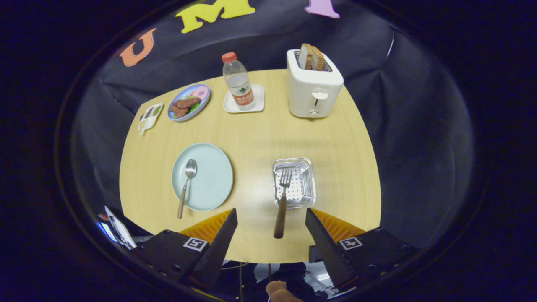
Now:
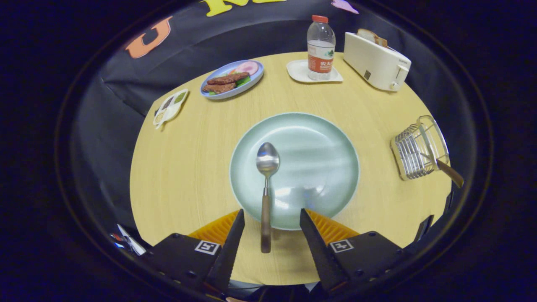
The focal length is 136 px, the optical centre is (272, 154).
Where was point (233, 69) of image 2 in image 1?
[192, 92]
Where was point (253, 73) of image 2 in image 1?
[202, 99]
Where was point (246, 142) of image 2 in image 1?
[181, 158]
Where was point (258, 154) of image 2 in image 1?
[186, 166]
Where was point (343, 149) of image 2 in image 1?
[229, 170]
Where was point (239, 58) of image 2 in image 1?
[207, 74]
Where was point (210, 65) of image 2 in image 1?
[184, 78]
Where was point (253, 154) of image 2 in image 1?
[184, 165]
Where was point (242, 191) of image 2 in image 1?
[177, 185]
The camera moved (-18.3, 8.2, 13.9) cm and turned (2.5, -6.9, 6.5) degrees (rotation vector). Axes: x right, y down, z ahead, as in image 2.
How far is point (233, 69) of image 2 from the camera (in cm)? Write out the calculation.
In image 1: (192, 92)
Lens distortion: too large to triangulate
Depth by eye ≈ 35.7 cm
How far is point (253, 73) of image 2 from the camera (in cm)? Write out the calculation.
In image 1: (202, 99)
Lens distortion: too large to triangulate
Depth by eye ≈ 33.6 cm
